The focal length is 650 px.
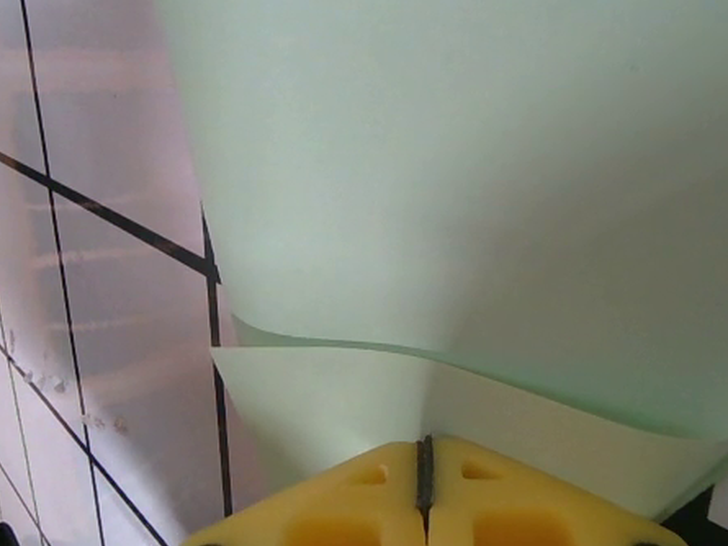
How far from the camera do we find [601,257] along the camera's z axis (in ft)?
0.22

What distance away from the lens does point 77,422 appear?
247 mm

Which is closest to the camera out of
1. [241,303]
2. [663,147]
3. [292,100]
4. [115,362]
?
[663,147]

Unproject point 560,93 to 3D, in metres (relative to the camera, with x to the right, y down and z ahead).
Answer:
(0.021, -0.019, 0.067)

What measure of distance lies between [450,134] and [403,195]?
0.01 metres

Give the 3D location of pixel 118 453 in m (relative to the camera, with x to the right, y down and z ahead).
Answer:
(-0.079, 0.058, 0.218)

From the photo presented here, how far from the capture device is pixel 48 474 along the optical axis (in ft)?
1.01

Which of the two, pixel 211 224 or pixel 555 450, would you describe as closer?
pixel 555 450

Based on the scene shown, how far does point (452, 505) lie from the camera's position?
72 mm

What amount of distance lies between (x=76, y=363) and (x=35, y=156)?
2.80 inches

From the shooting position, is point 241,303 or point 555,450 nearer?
point 555,450

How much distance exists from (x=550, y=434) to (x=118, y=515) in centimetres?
19.9

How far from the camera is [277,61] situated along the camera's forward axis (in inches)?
4.06

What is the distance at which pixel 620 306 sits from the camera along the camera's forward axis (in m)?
0.07

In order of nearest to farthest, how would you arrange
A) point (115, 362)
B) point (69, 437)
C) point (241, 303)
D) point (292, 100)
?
point (292, 100) < point (241, 303) < point (115, 362) < point (69, 437)

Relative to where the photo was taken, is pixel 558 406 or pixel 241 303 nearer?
pixel 558 406

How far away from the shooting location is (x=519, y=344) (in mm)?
79

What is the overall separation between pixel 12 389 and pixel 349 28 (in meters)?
0.30

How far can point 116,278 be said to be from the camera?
0.18 m

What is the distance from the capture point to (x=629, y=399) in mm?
69

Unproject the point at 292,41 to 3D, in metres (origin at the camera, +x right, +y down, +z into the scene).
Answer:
(-0.011, -0.036, 0.099)

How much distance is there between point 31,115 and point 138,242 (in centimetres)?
7.5

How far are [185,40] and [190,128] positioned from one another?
17 millimetres
